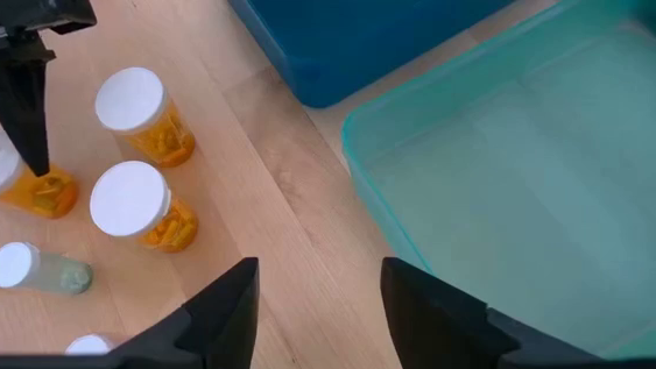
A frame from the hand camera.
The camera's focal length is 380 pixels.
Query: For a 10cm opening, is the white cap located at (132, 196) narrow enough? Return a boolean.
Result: true
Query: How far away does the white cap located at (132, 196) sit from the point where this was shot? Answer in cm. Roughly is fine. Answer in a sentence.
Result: The range from the camera to the white cap located at (132, 196) is 20cm.
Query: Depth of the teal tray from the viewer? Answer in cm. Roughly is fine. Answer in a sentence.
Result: In camera coordinates, the teal tray has a depth of 25cm.
